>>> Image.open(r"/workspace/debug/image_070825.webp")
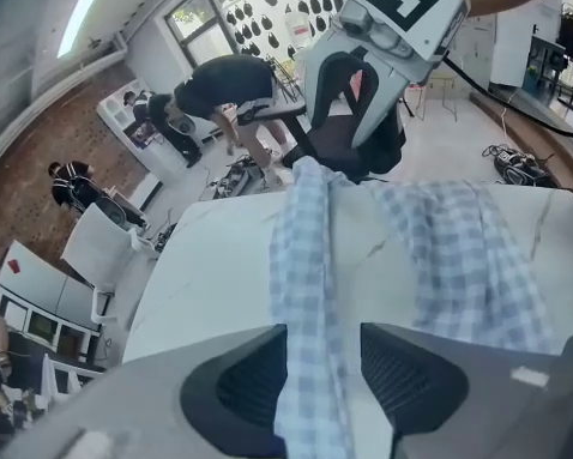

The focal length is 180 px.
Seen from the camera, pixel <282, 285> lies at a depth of 185 millimetres.
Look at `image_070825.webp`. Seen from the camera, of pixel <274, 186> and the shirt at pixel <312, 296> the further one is pixel <274, 186>.
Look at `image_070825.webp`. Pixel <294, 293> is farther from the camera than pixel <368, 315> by 41 millimetres.
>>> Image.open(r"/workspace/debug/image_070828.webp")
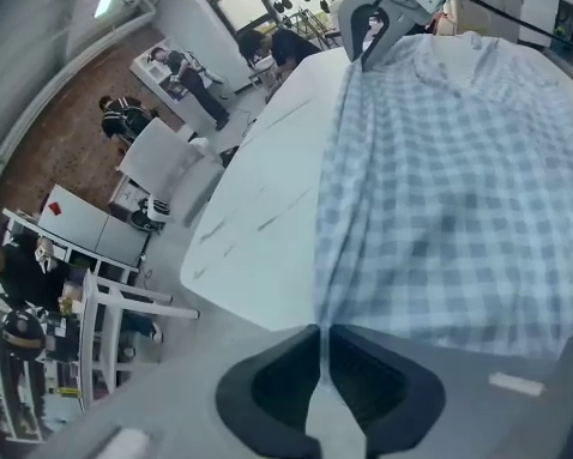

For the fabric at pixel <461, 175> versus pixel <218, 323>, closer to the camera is the fabric at pixel <461, 175>.
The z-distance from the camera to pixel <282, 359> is 73 millimetres.
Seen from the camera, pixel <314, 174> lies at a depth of 205 millimetres.
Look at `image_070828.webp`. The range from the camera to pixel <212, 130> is 3049 millimetres.
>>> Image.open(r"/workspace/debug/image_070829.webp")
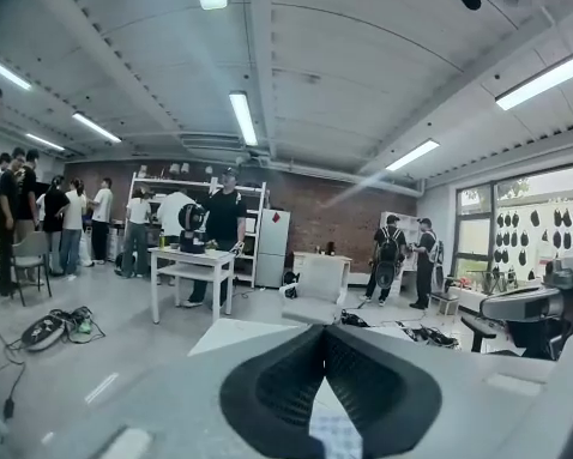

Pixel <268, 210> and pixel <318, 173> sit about 1373 millimetres from each other.
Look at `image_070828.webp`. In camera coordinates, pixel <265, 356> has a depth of 73 millimetres.
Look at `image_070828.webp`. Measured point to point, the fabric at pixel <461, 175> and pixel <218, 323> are 1420 millimetres apart.
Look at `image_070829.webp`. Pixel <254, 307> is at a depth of 2501 millimetres.
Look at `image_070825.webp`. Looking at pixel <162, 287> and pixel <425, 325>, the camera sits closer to pixel <425, 325>.
